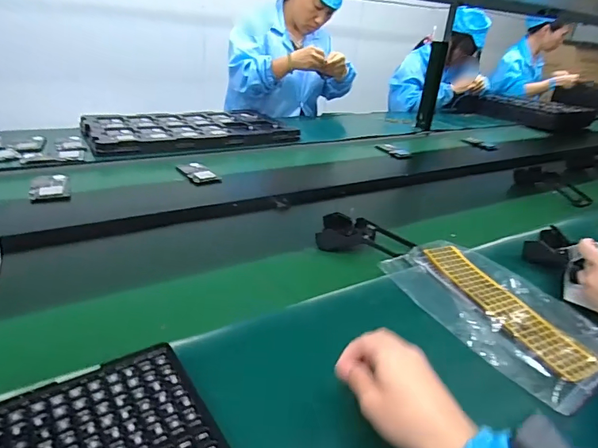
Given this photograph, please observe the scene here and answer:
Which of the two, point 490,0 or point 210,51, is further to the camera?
point 210,51

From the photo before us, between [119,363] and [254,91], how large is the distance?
4.171 feet

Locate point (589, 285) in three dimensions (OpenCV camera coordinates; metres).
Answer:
(0.390, 0.083, 0.566)

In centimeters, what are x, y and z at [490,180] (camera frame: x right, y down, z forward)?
(54.3, -12.3, 119.3)

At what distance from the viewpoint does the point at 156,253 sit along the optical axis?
758 millimetres

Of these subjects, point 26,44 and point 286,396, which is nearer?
point 286,396

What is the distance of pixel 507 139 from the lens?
1.741 meters

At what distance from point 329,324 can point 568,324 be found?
13.46 inches

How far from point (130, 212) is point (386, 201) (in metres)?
0.770

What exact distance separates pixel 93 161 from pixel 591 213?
3.770 feet

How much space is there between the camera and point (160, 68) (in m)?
2.451

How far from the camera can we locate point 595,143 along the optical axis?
1.952 m

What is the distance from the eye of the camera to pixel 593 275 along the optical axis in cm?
56.4

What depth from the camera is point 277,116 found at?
164.6cm

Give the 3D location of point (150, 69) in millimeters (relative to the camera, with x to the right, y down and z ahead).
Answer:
(-856, -892, 2429)

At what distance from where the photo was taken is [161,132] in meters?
1.160

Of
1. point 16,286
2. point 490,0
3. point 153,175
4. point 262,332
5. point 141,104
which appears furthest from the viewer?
point 141,104

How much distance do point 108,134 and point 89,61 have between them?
127.3 cm

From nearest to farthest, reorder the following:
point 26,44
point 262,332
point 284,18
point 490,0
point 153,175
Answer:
point 262,332
point 153,175
point 490,0
point 284,18
point 26,44

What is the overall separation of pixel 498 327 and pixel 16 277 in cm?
66.2

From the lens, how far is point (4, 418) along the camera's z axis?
337 mm

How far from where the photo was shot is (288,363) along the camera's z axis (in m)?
0.457

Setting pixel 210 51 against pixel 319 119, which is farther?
pixel 210 51
